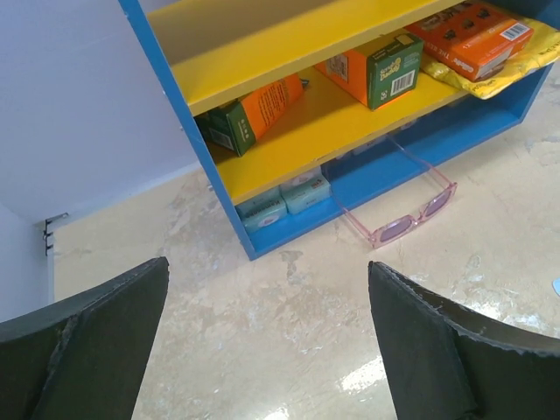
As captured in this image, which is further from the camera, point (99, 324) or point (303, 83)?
point (303, 83)

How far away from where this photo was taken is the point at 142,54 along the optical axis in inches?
18.85

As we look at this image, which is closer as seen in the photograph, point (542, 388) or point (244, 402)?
point (542, 388)

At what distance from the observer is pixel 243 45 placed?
0.325m

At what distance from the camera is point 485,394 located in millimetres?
64

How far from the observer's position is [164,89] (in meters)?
0.264

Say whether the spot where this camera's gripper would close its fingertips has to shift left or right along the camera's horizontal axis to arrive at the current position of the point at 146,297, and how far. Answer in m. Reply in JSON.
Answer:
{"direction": "left", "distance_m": 0.043}

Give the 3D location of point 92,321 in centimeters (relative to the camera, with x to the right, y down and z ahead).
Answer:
(-5.1, 2.9, 8.9)

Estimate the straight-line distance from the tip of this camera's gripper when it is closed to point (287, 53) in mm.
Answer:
230

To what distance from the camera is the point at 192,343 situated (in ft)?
1.454

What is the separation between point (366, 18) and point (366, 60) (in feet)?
0.239

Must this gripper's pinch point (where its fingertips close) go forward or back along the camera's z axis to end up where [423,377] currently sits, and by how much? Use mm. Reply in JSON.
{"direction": "back", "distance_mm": 57}

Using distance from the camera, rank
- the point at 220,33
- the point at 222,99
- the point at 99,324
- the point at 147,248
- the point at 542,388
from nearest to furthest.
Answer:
the point at 542,388
the point at 99,324
the point at 222,99
the point at 220,33
the point at 147,248

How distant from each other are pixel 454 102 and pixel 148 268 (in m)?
0.628

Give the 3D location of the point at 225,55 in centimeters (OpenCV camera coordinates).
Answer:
(-5.7, -14.8, 32.0)

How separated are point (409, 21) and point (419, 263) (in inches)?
11.51

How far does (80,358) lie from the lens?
8.4 centimetres

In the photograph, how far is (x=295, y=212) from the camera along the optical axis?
514 millimetres

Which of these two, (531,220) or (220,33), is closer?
(220,33)

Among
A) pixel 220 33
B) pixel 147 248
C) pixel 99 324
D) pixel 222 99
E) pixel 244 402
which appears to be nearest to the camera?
pixel 99 324

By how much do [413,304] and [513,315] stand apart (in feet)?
1.304

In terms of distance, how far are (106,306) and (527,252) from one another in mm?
508

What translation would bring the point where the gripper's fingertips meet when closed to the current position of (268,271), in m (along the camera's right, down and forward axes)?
(-0.017, 0.059, 0.338)

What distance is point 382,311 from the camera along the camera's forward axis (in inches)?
4.97

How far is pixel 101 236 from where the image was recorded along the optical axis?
56.9 centimetres

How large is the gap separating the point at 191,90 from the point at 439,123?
0.450 m

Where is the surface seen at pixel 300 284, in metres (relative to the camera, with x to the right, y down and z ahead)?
(0.020, 0.098, 0.467)
